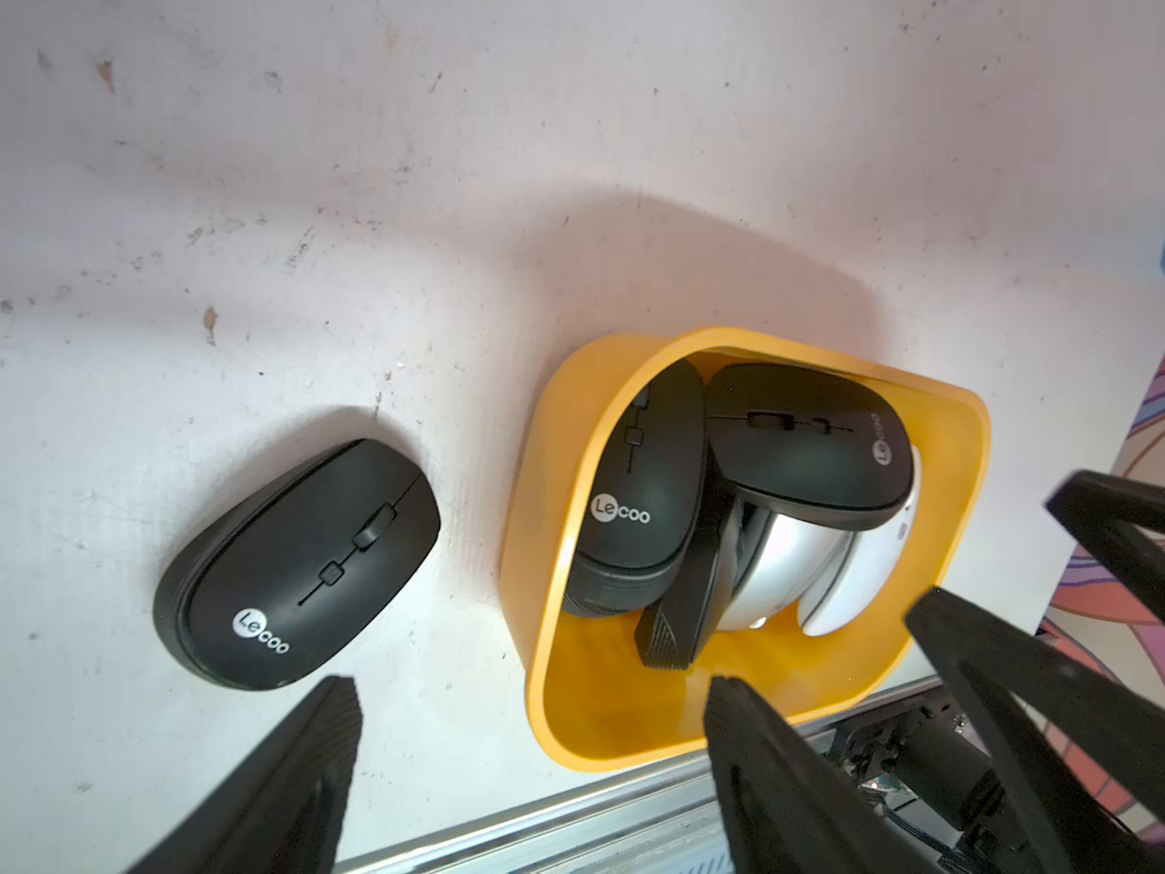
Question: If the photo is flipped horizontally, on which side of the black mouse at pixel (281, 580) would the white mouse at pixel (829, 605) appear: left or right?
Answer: left

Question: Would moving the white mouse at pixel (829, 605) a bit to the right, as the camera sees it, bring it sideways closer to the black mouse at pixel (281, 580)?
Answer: no

